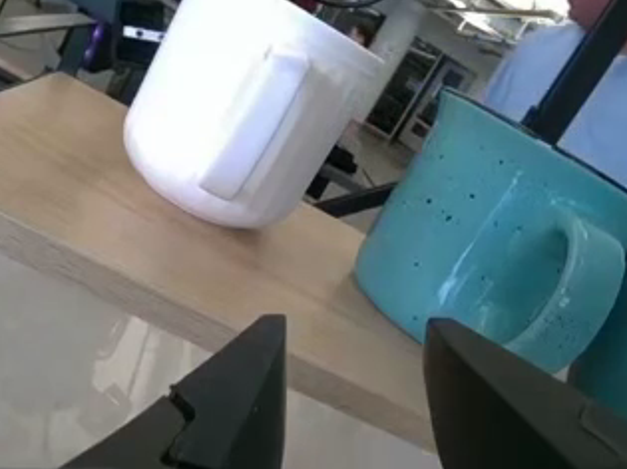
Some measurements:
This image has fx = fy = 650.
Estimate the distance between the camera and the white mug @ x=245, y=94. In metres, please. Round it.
The white mug @ x=245, y=94 is at a depth of 0.23 metres.
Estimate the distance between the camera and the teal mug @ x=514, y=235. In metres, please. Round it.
The teal mug @ x=514, y=235 is at a depth of 0.25 metres.
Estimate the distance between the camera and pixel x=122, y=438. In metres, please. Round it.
Pixel x=122, y=438 is at a depth of 0.06 metres.
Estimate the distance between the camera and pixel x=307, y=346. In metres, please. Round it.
Pixel x=307, y=346 is at a depth of 0.23 metres.
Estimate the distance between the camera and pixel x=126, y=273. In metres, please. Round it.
Pixel x=126, y=273 is at a depth of 0.20 metres.
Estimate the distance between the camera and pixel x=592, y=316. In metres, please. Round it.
Pixel x=592, y=316 is at a depth of 0.23 metres.
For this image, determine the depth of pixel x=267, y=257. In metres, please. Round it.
From the viewpoint of this photo, pixel x=267, y=257 is 0.28 metres away.
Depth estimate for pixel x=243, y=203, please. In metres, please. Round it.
Pixel x=243, y=203 is at a depth of 0.26 metres.
